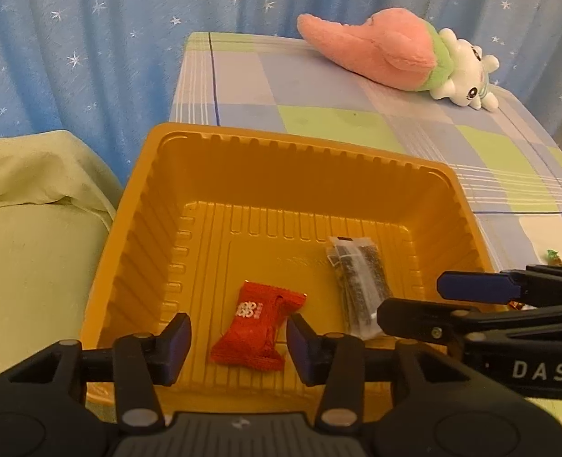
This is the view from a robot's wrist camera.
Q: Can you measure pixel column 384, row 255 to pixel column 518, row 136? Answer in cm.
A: Best guess: 48.6 centimetres.
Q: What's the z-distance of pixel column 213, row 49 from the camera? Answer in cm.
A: 49.3 centimetres.
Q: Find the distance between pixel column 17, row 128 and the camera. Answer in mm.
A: Roughly 653 millimetres from the viewpoint.
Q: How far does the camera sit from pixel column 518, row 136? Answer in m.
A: That's 0.525 metres.
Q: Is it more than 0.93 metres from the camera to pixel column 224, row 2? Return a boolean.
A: false
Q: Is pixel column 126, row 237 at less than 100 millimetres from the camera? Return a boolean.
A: false
